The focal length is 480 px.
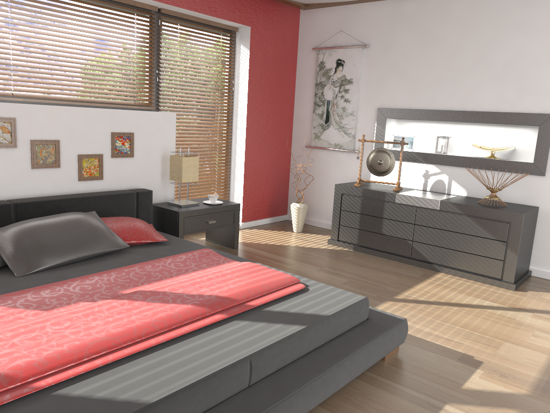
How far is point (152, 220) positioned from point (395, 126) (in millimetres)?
2683

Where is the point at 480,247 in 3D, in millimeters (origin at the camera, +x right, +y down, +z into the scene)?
(1652, 330, 3830)

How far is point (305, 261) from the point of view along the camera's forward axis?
4.13m

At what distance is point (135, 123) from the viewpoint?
388 cm

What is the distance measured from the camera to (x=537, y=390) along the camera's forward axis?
7.47 feet

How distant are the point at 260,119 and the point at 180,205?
1.63m

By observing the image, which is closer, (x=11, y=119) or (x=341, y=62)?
(x=11, y=119)

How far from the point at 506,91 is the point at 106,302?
12.1ft

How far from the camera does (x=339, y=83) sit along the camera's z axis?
513 cm

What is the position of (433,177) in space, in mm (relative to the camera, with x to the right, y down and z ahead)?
(1527, -277, 4597)

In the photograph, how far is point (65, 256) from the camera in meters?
2.70

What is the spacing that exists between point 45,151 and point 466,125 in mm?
3695

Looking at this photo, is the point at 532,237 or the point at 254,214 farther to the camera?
the point at 254,214

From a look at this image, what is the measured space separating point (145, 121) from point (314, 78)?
2192mm

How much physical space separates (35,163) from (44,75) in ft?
2.48

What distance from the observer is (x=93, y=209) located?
352cm

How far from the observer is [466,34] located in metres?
4.27

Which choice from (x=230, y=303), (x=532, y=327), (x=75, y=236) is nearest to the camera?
(x=230, y=303)

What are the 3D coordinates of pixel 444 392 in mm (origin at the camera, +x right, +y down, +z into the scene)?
(789, 861, 2210)

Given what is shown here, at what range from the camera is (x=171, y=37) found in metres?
4.42

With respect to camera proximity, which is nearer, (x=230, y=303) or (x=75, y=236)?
(x=230, y=303)

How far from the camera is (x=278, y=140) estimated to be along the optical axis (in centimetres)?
546

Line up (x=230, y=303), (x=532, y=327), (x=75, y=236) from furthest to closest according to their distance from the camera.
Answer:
(x=532, y=327) > (x=75, y=236) > (x=230, y=303)
